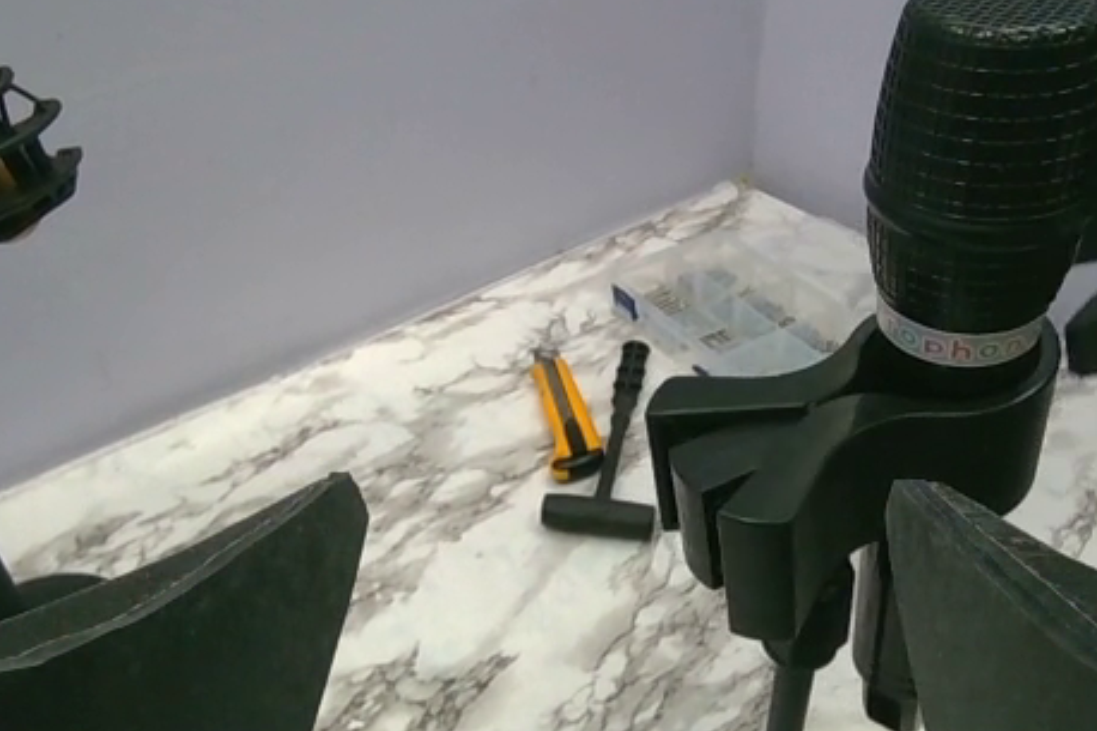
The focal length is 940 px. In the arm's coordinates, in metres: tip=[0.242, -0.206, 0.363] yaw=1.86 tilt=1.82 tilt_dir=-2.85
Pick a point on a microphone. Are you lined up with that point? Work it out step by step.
Microphone: at (995, 85)
Going straight down, the gripper lands: below the image
Gap right in the image ~ 0.060 m
Gap up in the image ~ 0.049 m
Image right, in the arm's axes = (cos(yaw), sin(yaw)) = (cos(1.86), sin(1.86)) = (-0.285, 0.958)
Image up, in the arm's axes = (-sin(yaw), cos(yaw)) = (-0.958, -0.285)
Move = gap right * image right + gap up * image up = 0.060 * (-0.285, 0.958) + 0.049 * (-0.958, -0.285) = (-0.064, 0.044) m
New position = tip + move = (0.242, -0.206) + (-0.064, 0.044) = (0.178, -0.162) m
Distance to move = sqrt((-0.064)**2 + 0.044**2) = 0.078 m
Lined up (within 0.02 m)? 0.078 >= 0.02, so no
